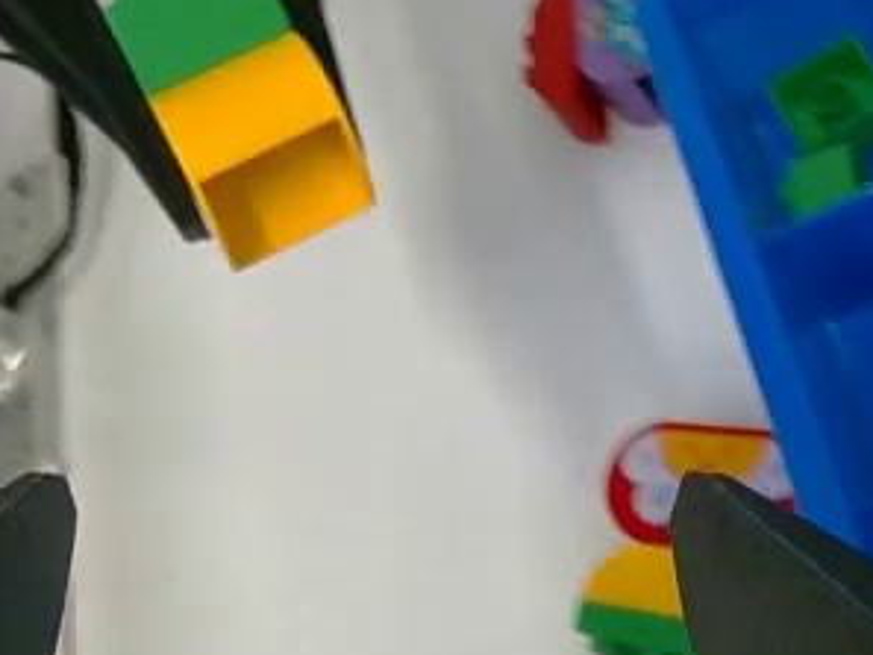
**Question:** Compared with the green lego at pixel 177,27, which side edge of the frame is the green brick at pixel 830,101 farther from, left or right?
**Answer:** left

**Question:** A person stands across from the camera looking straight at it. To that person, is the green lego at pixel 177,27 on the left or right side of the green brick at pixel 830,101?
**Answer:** right

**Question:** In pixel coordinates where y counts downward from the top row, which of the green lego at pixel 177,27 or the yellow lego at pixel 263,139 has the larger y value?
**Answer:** the yellow lego

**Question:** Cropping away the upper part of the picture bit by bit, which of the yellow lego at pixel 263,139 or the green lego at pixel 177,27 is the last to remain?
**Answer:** the yellow lego

